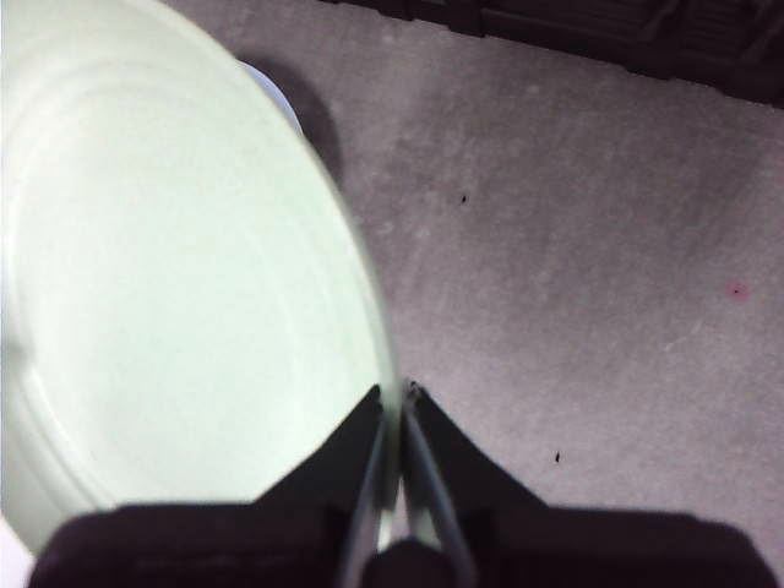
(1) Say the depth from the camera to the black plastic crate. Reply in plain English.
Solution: From the lens, the black plastic crate is about 28.5 centimeters away.
